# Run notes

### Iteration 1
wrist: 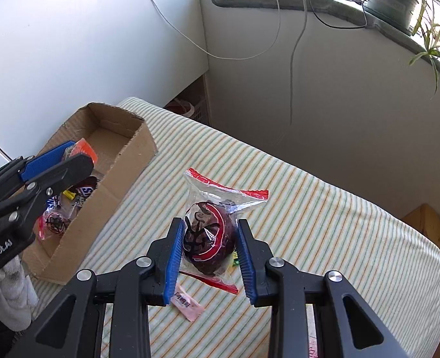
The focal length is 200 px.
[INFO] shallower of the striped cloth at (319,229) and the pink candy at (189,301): The pink candy
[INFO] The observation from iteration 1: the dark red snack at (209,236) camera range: 10.2 cm

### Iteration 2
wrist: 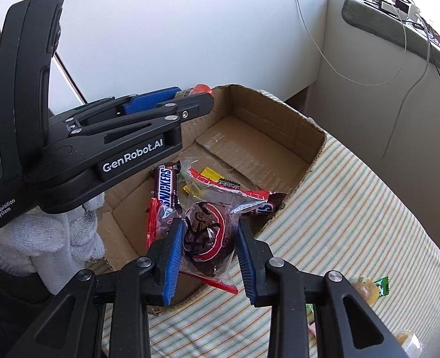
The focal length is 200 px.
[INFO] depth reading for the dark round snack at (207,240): 10.2 cm

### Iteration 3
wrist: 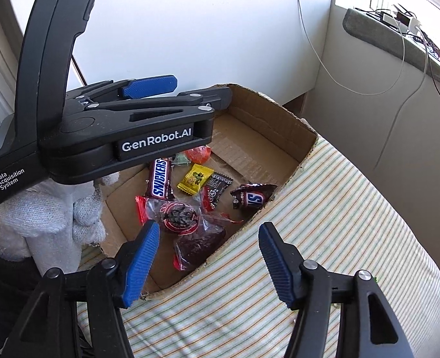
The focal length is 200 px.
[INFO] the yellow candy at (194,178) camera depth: 24.1 cm
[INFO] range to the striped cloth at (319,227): 21.4 cm
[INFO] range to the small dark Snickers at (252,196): 17.6 cm
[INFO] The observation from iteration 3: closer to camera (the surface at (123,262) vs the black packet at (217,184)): The surface at (123,262)
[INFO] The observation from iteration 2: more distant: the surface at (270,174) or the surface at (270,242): The surface at (270,174)

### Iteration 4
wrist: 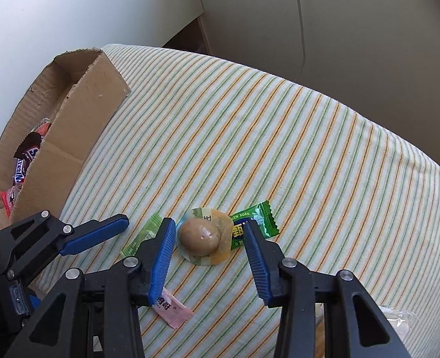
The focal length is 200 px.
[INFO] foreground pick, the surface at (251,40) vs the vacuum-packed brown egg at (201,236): The vacuum-packed brown egg at (201,236)
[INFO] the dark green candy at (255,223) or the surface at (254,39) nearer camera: The dark green candy at (255,223)
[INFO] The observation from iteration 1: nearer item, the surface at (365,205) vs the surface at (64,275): The surface at (64,275)

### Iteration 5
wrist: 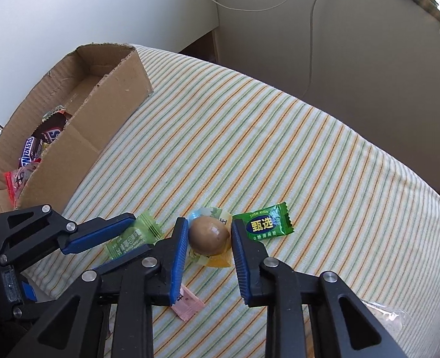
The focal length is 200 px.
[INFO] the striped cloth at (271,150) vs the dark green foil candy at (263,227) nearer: The dark green foil candy
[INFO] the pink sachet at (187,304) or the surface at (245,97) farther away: The surface at (245,97)
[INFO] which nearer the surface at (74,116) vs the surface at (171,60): The surface at (74,116)
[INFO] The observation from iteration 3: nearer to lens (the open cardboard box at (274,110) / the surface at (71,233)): The surface at (71,233)
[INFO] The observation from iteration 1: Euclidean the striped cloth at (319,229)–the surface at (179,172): 19.4 cm
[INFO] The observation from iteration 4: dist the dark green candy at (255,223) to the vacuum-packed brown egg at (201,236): 3.3 cm
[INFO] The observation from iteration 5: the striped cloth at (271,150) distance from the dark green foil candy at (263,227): 6.5 cm
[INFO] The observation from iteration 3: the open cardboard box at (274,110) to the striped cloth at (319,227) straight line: 15.8 cm
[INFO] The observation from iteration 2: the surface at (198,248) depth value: 10.4 cm
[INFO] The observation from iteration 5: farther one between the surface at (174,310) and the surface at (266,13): The surface at (266,13)
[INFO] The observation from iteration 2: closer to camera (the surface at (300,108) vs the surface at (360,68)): The surface at (360,68)
